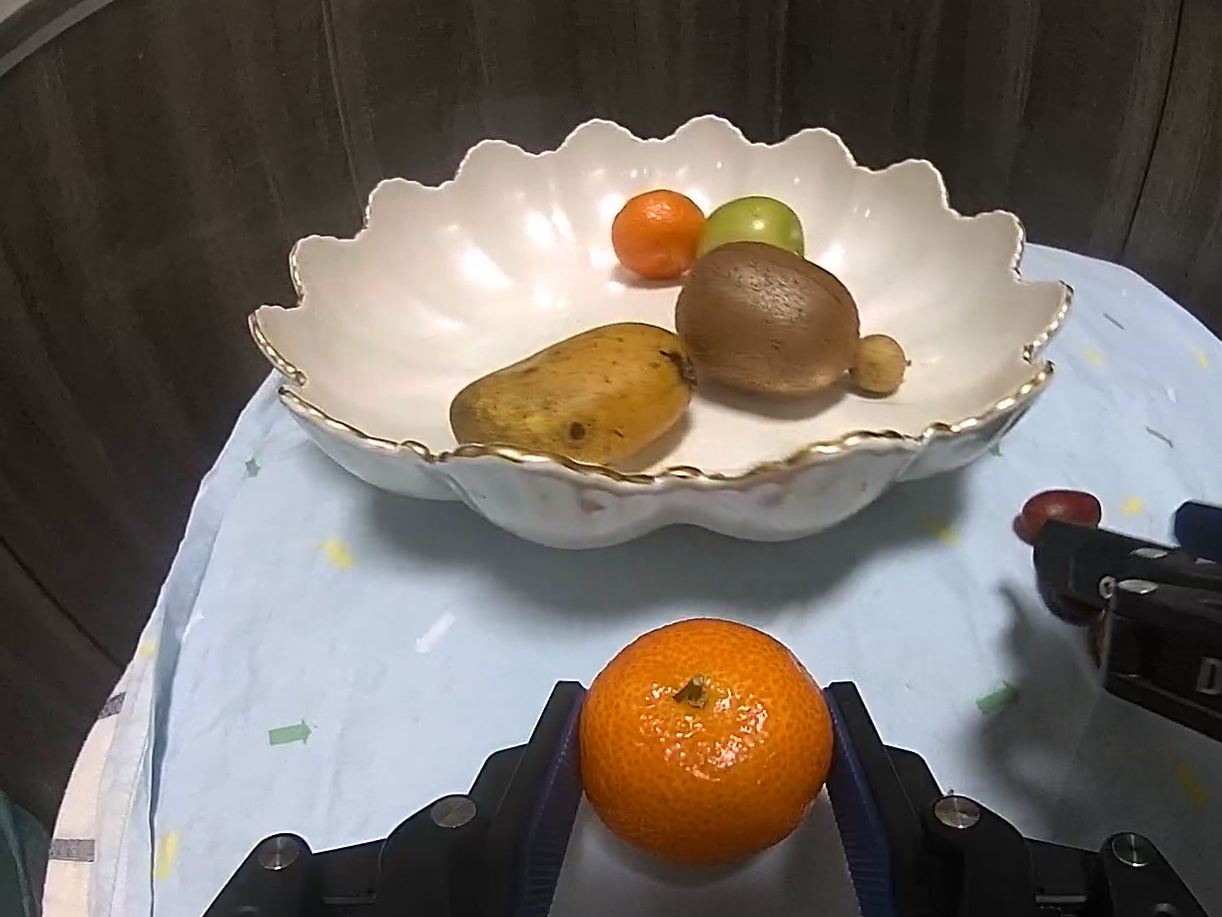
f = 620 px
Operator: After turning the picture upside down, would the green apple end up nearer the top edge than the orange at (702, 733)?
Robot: no
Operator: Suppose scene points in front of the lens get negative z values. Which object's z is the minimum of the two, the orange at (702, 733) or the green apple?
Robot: the green apple
